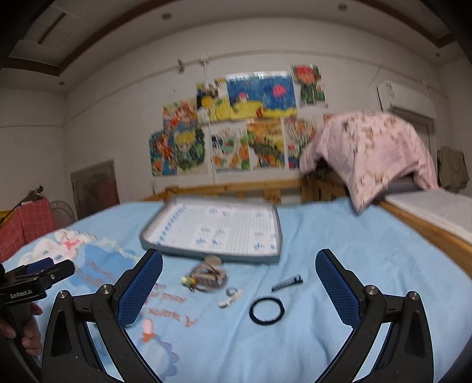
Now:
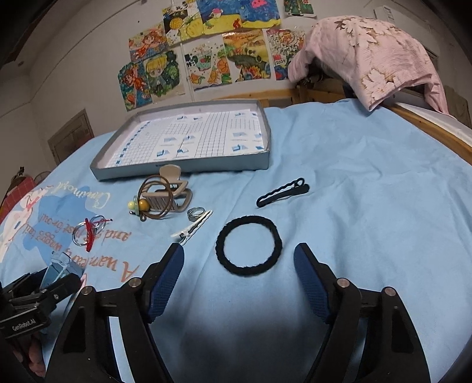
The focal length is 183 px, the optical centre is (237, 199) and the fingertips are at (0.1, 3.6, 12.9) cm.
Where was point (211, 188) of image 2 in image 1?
[240, 276]
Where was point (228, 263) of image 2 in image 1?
[255, 318]
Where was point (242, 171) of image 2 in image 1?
[260, 264]
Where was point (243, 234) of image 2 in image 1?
[263, 305]
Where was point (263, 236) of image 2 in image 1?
[274, 306]
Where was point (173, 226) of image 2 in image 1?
[216, 298]
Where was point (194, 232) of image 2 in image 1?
[232, 303]
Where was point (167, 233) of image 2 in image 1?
[213, 302]
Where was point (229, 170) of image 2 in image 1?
[251, 262]
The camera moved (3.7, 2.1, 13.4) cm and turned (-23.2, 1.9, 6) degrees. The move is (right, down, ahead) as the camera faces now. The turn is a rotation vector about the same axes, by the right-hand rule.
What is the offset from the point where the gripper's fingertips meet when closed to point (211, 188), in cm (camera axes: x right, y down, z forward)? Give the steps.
Match in image 1: (240, 276)
Lens distortion: small
Corrected for the turn = (240, 276) rotated by (23.2, -1.9, -6) degrees = (238, 198)
Parallax in x = 238 − 211 = 27 px
Pixels from centre = 238 − 237 = 1 px
Depth = (focal length × move right − pixels from centre × move ahead) ÷ parallax = (183 × 3.7 − 1 × 13.4) ÷ 27 = (677.1 − 13.4) ÷ 27 = 663.7 ÷ 27 = 24.6 cm
Right of the camera = (x − centre x) × depth ÷ focal length = (211 − 237) × 24.6 ÷ 183 = -3.5 cm
Down from the camera = (y − centre y) × depth ÷ focal length = (188 − 199) × 24.6 ÷ 183 = -1.5 cm
From the fingertips = (right, down, depth) − fingertips = (-3.5, -1.5, 24.6) − (0.1, 3.6, 12.9) = (-3.6, -5.1, 11.7) cm
Is that point where the fingertips would close? no
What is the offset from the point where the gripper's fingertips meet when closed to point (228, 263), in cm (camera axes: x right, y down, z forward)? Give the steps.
Match in image 1: (255, 318)
Lens distortion: too large to triangulate
Depth by eye ≈ 13.2 cm
Right of the camera ≈ -0.7 cm
Down from the camera ≈ 4.9 cm
From the fingertips = (right, down, depth) − fingertips = (-0.7, 4.9, 13.2) − (0.1, 3.6, 12.9) = (-0.8, 1.3, 0.3) cm
Is that point where the fingertips would close? maybe
